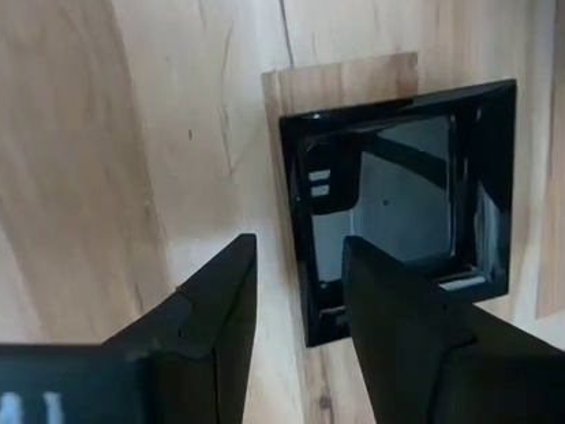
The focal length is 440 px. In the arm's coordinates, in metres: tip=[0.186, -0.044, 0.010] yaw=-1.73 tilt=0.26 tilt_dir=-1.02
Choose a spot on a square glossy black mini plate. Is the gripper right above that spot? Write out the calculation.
Square glossy black mini plate: at (399, 164)
Where the gripper would land: (293, 241)
Offset right in the picture ≈ 0.030 m
Offset up in the picture ≈ 0.021 m
Picture right, in the arm's axes = (cos(yaw), sin(yaw)) = (cos(-1.73), sin(-1.73)) = (-0.159, -0.987)
Picture up, in the arm's axes = (-sin(yaw), cos(yaw)) = (0.987, -0.159)
Move = offset right × picture right + offset up × picture up = 0.030 × (-0.159, -0.987) + 0.021 × (0.987, -0.159) = (0.016, -0.033) m
Goal = tip + move = (0.186, -0.044) + (0.016, -0.033) = (0.202, -0.077) m
Length of the move = √(0.016² + (-0.033)²) = 0.037 m
Lined up (within 0.02 m)? 0.037 ≥ 0.02, so no
